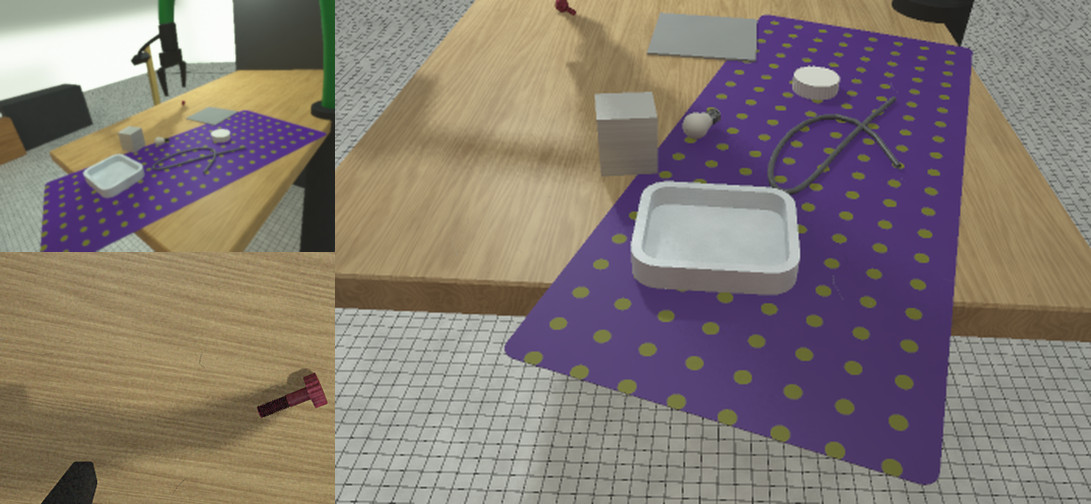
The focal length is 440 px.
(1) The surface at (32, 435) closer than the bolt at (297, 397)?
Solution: no
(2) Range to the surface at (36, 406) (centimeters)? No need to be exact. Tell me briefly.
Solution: Depth: 21 cm.
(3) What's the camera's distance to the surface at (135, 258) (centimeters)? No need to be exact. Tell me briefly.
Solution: Approximately 17 cm.
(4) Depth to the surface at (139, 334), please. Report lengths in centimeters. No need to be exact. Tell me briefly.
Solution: Around 18 cm.
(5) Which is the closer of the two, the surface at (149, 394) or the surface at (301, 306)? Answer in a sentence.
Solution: The closer one is the surface at (301, 306).
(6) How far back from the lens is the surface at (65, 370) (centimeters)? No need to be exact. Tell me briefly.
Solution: 20 cm, roughly.
